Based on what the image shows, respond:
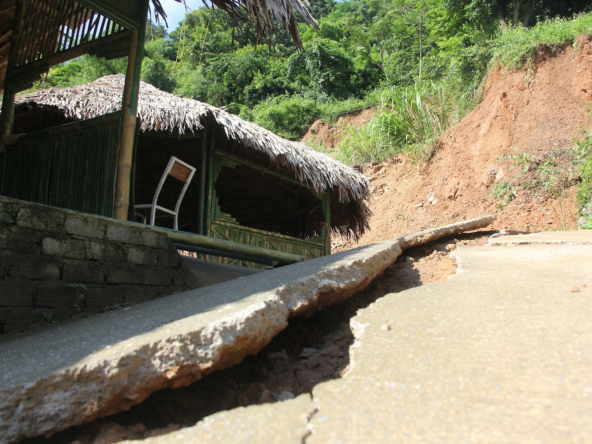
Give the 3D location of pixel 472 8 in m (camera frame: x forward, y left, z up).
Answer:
(15.26, -6.24, 7.55)

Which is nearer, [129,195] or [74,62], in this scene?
[129,195]

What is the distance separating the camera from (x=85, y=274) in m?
3.10

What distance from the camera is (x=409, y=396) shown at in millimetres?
1404

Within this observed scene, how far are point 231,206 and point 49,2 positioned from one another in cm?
492

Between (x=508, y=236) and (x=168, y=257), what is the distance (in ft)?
10.6

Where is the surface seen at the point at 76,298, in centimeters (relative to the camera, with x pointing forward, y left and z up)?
(302, 155, -54)

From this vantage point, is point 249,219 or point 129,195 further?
point 249,219

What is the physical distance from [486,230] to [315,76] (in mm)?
19139

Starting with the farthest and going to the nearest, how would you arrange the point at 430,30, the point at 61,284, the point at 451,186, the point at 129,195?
1. the point at 430,30
2. the point at 451,186
3. the point at 129,195
4. the point at 61,284

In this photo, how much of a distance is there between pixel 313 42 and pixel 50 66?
783 inches

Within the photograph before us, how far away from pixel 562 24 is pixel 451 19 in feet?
18.9

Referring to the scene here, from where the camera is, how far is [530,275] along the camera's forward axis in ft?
8.38

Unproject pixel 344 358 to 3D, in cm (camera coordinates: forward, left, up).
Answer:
(189, -21, -60)

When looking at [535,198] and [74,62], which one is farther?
[74,62]

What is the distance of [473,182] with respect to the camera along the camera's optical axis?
1174cm

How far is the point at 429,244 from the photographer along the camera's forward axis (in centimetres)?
370

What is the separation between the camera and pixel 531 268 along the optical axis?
8.91 ft

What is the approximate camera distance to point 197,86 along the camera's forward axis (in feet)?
76.3

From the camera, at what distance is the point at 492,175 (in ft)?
37.2

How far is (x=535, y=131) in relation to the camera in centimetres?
1126

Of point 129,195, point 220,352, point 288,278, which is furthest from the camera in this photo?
point 129,195

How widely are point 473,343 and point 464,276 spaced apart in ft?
3.27
